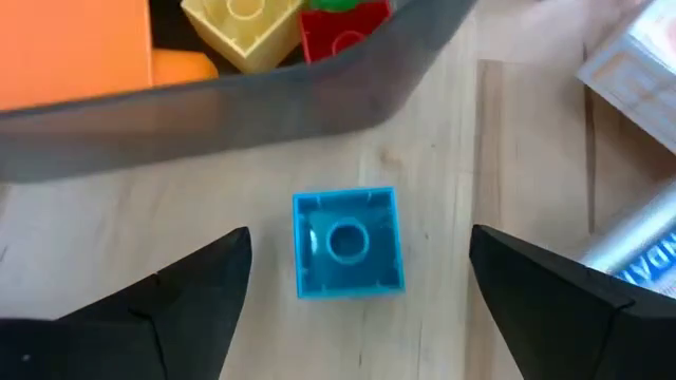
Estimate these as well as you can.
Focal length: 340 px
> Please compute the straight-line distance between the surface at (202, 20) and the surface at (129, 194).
3.1 inches.
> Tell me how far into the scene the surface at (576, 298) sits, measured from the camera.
2.6 inches.
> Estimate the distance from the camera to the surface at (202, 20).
4.6 inches.
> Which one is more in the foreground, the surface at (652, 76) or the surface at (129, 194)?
The surface at (652, 76).
